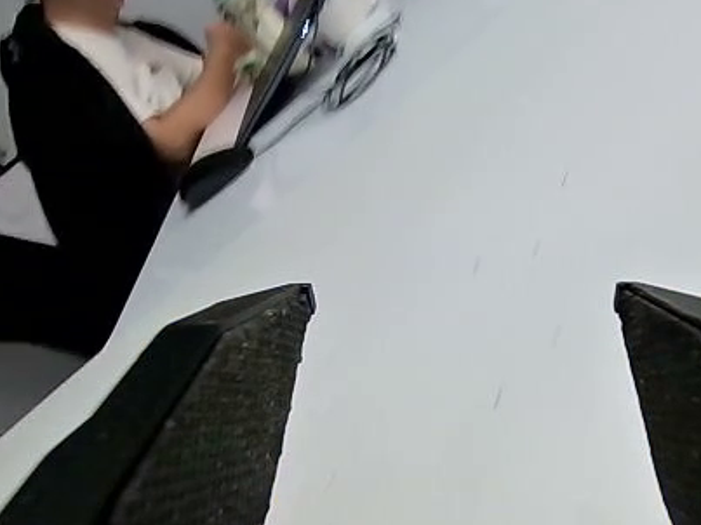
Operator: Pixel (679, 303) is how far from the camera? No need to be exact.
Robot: About 74 mm
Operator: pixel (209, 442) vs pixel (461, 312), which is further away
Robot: Pixel (461, 312)
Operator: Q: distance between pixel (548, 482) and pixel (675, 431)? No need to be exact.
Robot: About 77 mm
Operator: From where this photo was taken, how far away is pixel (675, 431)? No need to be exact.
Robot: About 70 mm
